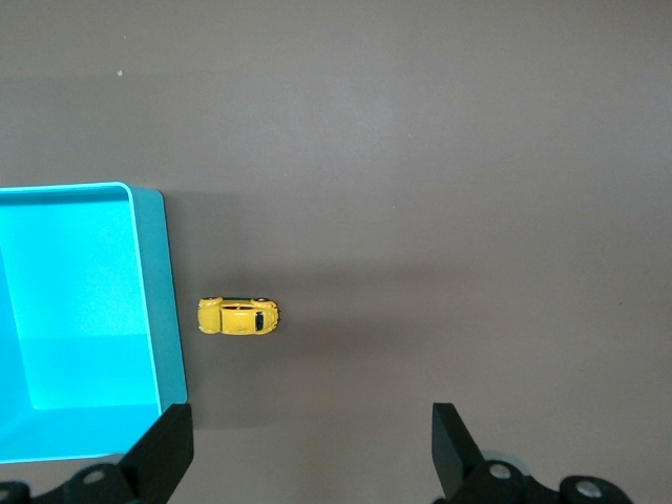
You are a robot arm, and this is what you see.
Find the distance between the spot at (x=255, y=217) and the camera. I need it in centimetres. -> The depth is 53.3 centimetres.
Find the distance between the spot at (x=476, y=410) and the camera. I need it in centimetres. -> The depth is 58.6 centimetres.
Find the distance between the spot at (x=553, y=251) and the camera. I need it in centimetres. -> The depth is 54.6 centimetres.
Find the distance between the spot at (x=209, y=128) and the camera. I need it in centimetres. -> The depth is 51.2 centimetres.
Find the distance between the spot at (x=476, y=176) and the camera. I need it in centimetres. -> The depth is 52.7 centimetres.
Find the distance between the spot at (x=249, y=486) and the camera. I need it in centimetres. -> The depth is 60.5 centimetres.
